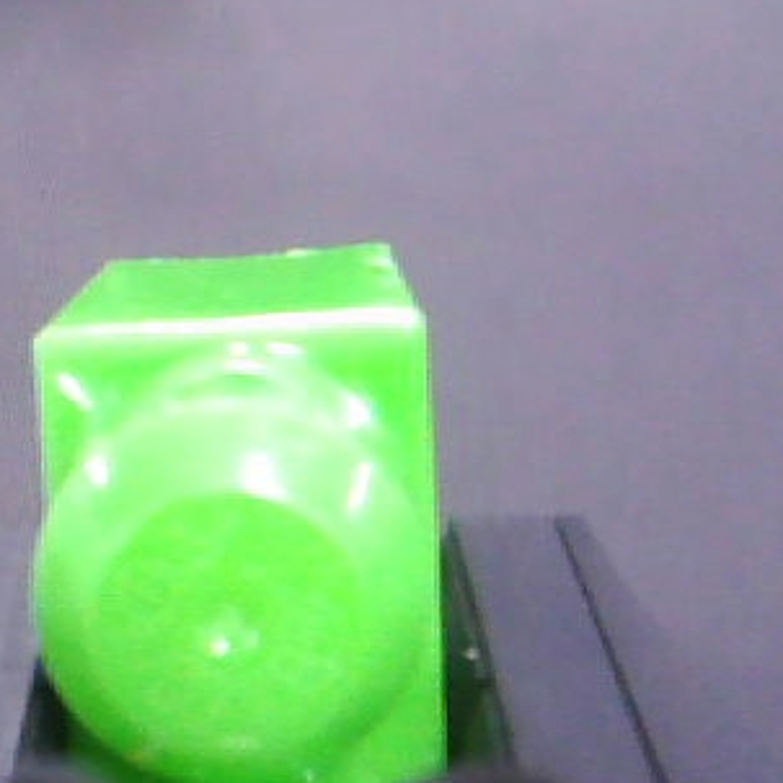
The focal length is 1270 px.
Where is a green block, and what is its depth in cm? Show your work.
Position in the image: (241, 536)
Opposite edges: (34, 589), (437, 578)
Span in the image = sqrt((437 - 34)^2 + (589 - 578)^2) = 403 px
True span: about 3.1 cm
Depth = focal length * true span / span in the image = 1270 * 3.1 / 403 = 9.8 cm
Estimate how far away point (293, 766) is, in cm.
9.9
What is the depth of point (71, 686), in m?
0.097
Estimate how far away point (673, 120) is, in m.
0.756
